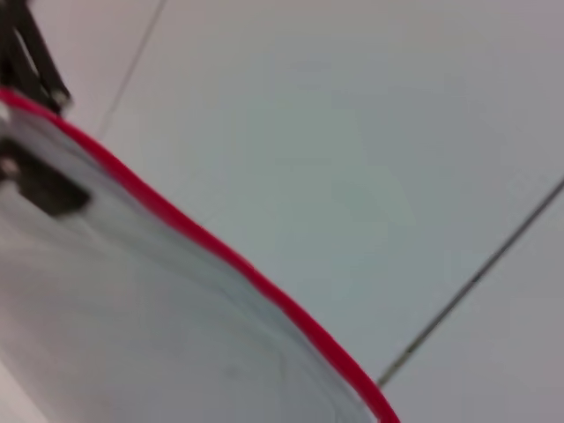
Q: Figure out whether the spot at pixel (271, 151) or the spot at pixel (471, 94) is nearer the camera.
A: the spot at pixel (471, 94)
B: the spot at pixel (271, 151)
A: A: the spot at pixel (471, 94)
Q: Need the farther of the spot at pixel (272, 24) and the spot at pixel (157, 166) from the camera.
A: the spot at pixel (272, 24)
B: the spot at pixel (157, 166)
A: B: the spot at pixel (157, 166)
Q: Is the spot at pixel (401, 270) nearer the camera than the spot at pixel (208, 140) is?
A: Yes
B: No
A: A: Yes
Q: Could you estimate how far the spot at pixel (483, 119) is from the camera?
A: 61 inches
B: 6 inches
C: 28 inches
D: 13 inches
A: D: 13 inches
